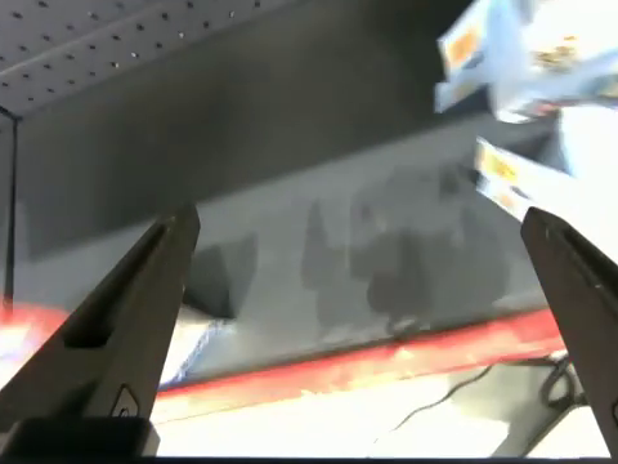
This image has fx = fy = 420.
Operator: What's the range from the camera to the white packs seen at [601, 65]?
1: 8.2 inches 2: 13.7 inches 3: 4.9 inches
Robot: 1
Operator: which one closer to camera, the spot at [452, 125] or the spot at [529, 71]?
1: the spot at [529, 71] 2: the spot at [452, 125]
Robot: 1
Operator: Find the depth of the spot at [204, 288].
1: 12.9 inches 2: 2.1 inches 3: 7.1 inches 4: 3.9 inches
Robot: 1
